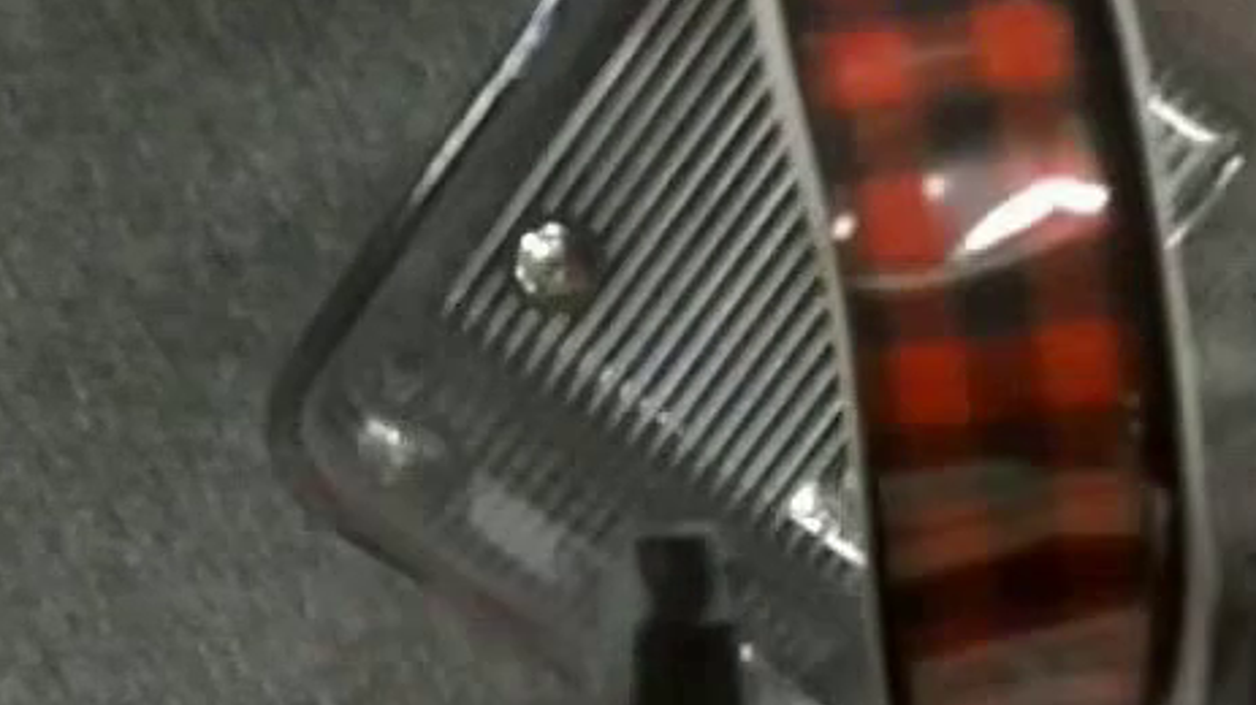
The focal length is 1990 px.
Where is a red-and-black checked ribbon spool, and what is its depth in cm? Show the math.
Position in the image: (948, 6)
Edges: (839, 285), (1158, 231)
Size in pixels = sqrt((1158 - 839)^2 + (285 - 231)^2) = 324 px
True size ≈ 2.4 cm
Distance = focal length * true size / size in pixels = 1990 * 2.4 / 324 = 14.7 cm
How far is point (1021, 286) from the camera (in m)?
0.148
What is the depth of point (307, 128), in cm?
23.7
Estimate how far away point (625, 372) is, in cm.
24.7
